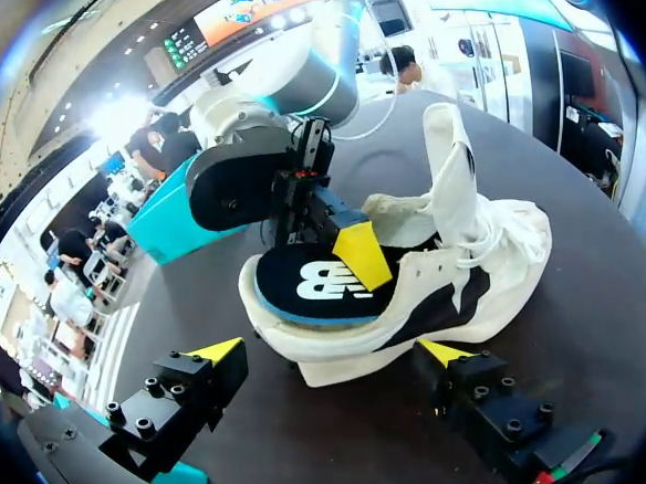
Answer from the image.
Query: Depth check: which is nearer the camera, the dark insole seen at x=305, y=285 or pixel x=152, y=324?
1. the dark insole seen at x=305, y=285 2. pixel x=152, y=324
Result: 1
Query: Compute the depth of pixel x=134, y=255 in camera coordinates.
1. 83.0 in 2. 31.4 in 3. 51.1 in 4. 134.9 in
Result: 4
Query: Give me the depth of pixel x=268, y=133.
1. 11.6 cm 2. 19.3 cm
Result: 2
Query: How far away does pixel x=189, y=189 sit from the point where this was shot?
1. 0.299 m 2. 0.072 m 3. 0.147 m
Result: 3
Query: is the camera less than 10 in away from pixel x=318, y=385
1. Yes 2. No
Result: 1
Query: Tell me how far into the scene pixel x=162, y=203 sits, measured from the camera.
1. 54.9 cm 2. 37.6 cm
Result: 2
